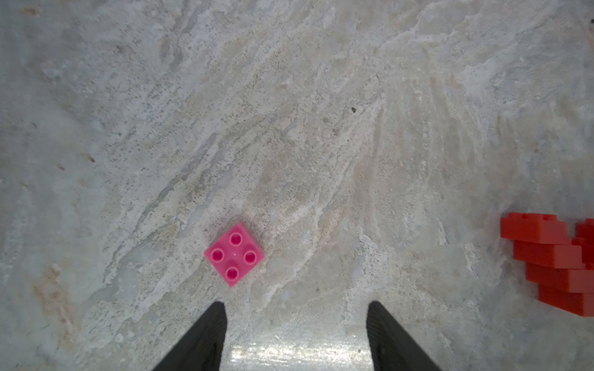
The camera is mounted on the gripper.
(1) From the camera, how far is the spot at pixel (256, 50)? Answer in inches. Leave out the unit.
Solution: 7.5
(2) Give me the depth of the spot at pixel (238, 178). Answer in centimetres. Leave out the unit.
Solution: 18.3
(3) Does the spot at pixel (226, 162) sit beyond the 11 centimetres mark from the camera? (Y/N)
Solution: Y
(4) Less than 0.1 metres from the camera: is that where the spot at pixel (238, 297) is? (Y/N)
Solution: N
